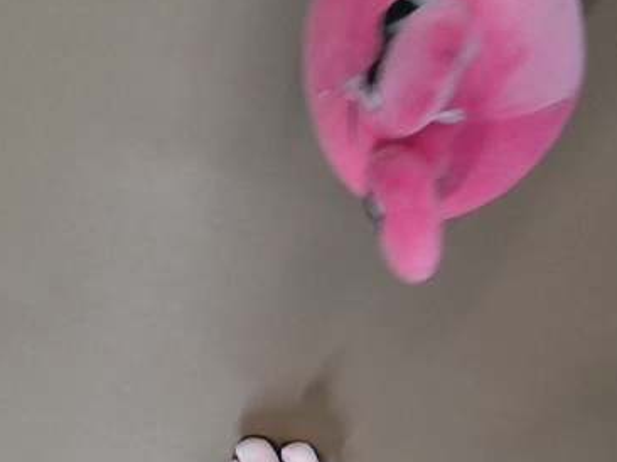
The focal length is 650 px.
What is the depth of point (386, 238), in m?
0.32
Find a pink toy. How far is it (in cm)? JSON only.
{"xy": [444, 48], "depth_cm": 24.7}
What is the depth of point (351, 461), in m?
0.77
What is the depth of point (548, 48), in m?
0.31
